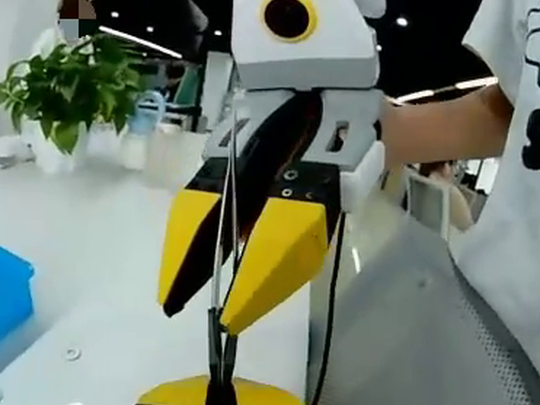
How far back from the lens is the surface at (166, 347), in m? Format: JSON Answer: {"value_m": 0.250}
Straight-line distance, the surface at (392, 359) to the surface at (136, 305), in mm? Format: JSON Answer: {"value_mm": 258}
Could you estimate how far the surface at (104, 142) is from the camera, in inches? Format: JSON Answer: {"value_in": 39.7}
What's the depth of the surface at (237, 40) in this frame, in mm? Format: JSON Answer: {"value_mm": 146}
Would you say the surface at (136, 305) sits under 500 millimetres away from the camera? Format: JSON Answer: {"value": true}
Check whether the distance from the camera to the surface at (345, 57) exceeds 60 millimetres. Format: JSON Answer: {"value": true}
